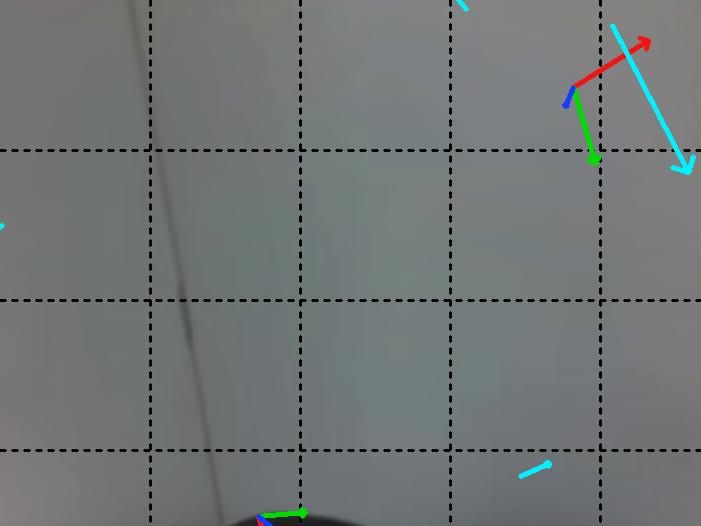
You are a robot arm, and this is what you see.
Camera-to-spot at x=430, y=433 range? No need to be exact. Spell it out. Fifty-four centimetres
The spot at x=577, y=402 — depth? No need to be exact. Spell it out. Forty-eight centimetres
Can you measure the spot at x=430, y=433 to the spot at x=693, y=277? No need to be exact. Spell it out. Nineteen centimetres
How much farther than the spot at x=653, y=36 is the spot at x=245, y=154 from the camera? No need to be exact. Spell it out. Fifteen centimetres
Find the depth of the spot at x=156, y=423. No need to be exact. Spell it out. Sixty-seven centimetres
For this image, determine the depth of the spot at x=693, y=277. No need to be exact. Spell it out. Forty-four centimetres
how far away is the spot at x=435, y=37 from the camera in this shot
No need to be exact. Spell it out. Forty-nine centimetres
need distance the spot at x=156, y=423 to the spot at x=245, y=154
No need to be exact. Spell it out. Twenty-three centimetres
